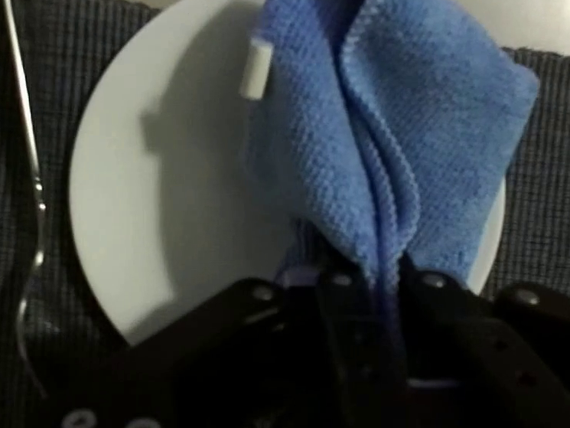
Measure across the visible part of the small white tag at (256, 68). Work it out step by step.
Actual size ≈ 1.4 cm
Edges: (250, 99), (263, 40)
Apparent size = √((263 − 250)² + (99 − 40)²) = 60 px
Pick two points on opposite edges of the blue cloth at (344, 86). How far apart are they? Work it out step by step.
Actual size ≈ 8.3 cm
Edges: (262, 10), (486, 218)
Apparent size = √((486 − 262)² + (218 − 10)²) = 306 px
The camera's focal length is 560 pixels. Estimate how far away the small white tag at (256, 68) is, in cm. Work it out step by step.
Depth = focal length × actual size ÷ apparent size = 560 × 1.4 ÷ 60 = 13.1 cm
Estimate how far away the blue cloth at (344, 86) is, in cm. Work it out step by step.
Depth = focal length × actual size ÷ apparent size = 560 × 8.3 ÷ 306 = 15.2 cm
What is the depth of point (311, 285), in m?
0.131
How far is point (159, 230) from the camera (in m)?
0.181
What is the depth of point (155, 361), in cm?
9.7
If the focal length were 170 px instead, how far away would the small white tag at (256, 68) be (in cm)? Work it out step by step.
Depth = focal length × actual size ÷ apparent size = 170 × 1.4 ÷ 60 = 4.0 cm
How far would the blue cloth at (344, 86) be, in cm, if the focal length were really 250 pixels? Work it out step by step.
Depth = focal length × actual size ÷ apparent size = 250 × 8.3 ÷ 306 = 6.8 cm
